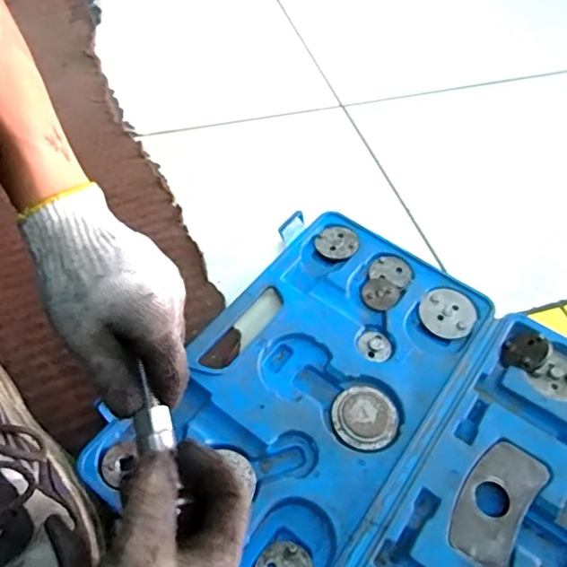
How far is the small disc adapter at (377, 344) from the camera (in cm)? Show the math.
Endpoints: (357, 346), (392, 346)
Actual span: about 3.2 cm
Span in pixels = 392 - 357 = 35 px
Focal length: about 530 px
Depth = focal length * actual span / span in pixels = 530 * 3.2 / 35 = 48.5 cm
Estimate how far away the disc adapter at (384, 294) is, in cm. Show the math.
Endpoints: (363, 284), (395, 305)
Actual span: about 3.6 cm
Span in pixels = sqrt((395 - 363)^2 + (305 - 284)^2) = 38 px
Depth = focal length * actual span / span in pixels = 530 * 3.6 / 38 = 50.2 cm
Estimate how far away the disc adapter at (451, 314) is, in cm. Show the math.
Endpoints: (418, 314), (477, 314)
Actual span: about 5.6 cm
Span in pixels = 477 - 418 = 59 px
Depth = focal length * actual span / span in pixels = 530 * 5.6 / 59 = 50.3 cm
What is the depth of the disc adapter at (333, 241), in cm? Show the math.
Endpoints: (313, 243), (359, 243)
Actual span: about 4.7 cm
Span in pixels = 359 - 313 = 46 px
Depth = focal length * actual span / span in pixels = 530 * 4.7 / 46 = 54.2 cm
